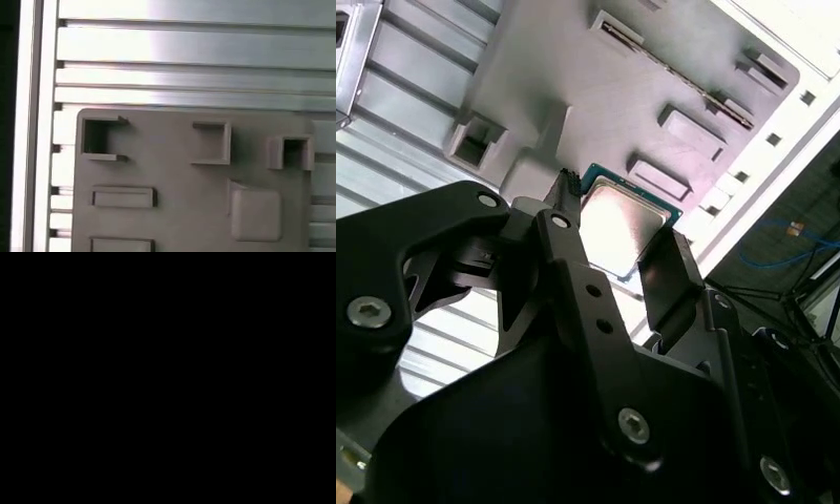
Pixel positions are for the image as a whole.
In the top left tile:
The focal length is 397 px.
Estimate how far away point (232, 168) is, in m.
0.365
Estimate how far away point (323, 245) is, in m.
0.371
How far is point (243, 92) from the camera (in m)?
0.374
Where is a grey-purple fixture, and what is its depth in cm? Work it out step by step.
Position in the image: (178, 211)
Opposite edges: (71, 219), (308, 227)
Size in the image = √((308 − 71)² + (227 − 219)²) = 237 px
True size ≈ 21.9 cm
Depth = focal length × true size ÷ size in the image = 397 × 21.9 ÷ 237 = 36.7 cm
